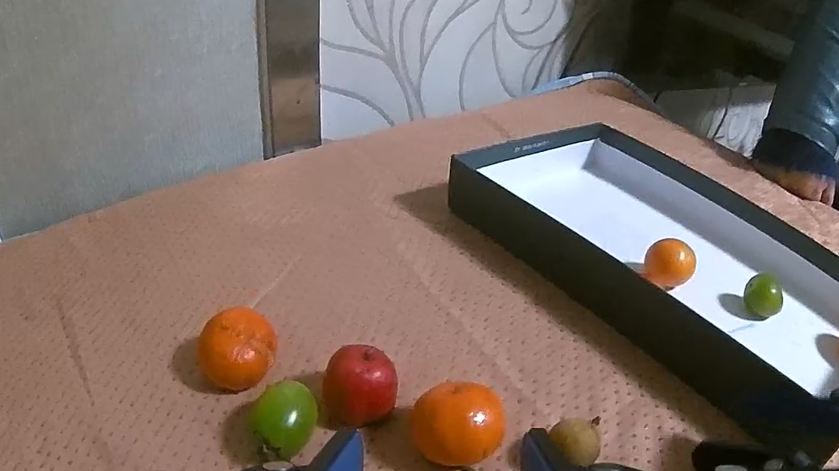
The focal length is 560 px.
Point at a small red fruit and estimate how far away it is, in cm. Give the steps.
Location: (358, 379)
Endpoints: (322, 386), (397, 386)
Apparent size = 397 − 322 = 75 px
True size ≈ 3.2 cm
Depth = focal length × true size / apparent size = 560 × 3.2 / 75 = 23.9 cm
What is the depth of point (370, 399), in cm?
23.6
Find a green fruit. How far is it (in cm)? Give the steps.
Location: (283, 420)
Endpoints: (259, 397), (309, 436)
Apparent size = √((309 − 259)² + (436 − 397)²) = 63 px
True size ≈ 2.6 cm
Depth = focal length × true size / apparent size = 560 × 2.6 / 63 = 23.1 cm
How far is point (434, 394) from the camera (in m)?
0.23
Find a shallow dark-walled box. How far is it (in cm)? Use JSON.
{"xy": [576, 203], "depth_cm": 42.7}
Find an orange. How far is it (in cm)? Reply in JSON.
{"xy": [237, 345], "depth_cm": 24.4}
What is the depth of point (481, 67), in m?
0.69
